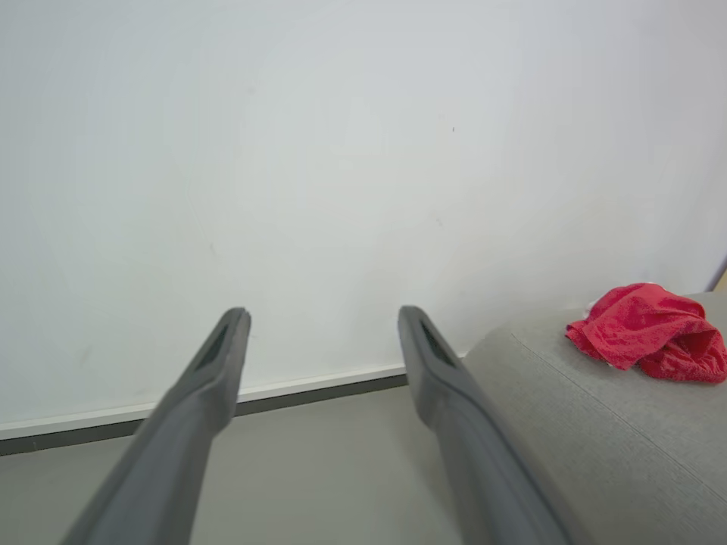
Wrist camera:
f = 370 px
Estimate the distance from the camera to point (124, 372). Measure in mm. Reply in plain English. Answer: The scene depth at point (124, 372) is 567 mm.
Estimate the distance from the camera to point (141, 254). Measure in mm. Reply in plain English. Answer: The scene depth at point (141, 254) is 506 mm.
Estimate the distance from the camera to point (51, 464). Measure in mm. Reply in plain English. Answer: The scene depth at point (51, 464) is 528 mm.
